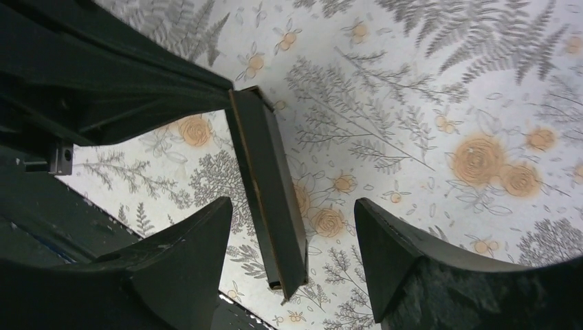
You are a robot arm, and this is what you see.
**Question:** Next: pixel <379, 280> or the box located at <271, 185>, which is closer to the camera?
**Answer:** pixel <379, 280>

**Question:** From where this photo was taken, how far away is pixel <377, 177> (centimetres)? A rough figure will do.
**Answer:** 27 centimetres

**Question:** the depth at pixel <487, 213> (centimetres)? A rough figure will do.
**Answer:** 26 centimetres

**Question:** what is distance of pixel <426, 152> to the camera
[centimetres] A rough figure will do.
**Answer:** 26 centimetres

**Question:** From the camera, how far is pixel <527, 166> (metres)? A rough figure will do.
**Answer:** 0.26 metres

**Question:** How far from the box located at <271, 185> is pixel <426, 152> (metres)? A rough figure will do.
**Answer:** 0.16 metres

